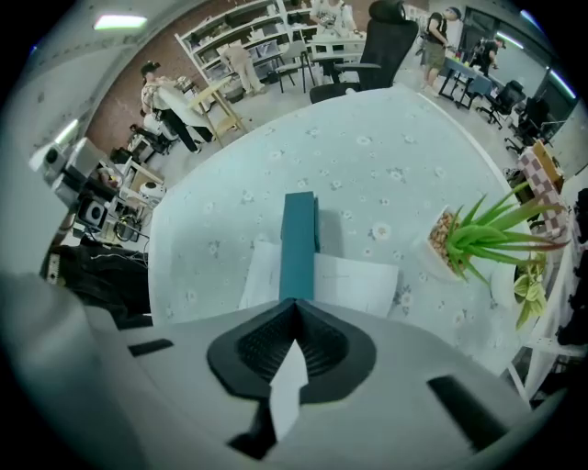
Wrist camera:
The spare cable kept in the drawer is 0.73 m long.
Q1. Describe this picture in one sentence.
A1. A gripper reaches over a table with a pale floral cover, where a long teal object, white paper and a potted plant sit, with people and furniture in the room behind.

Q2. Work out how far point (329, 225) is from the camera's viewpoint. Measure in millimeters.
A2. 160 millimetres.

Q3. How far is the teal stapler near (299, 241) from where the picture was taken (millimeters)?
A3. 114 millimetres.

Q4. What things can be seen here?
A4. Long teal object, white paper, potted plants, table, chairs, shelves, people

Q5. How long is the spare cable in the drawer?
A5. The spare cable is 0.73 m long.

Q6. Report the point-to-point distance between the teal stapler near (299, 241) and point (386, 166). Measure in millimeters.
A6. 165 millimetres.

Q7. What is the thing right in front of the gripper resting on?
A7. It is resting on white paper.

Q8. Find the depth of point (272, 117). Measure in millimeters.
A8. 1620 millimetres.

